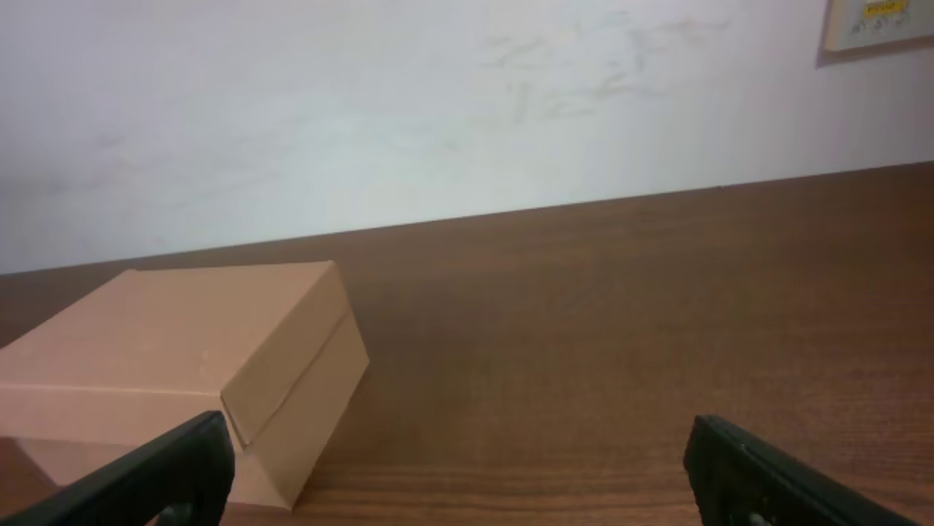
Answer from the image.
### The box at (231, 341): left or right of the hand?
left

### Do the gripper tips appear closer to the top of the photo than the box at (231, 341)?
no

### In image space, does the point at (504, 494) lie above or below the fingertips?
below

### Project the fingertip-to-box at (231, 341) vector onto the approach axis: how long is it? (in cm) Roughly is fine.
16

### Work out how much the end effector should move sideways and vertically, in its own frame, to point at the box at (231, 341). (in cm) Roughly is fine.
left: 14 and down: 9

